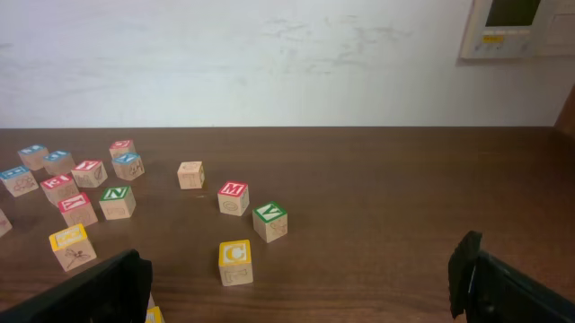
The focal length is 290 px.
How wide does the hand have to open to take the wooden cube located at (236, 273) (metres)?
0.030 m

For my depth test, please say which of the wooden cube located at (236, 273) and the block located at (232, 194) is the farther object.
the block

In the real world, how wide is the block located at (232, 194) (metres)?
0.038 m

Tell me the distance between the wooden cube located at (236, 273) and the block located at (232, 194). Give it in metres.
0.111 m

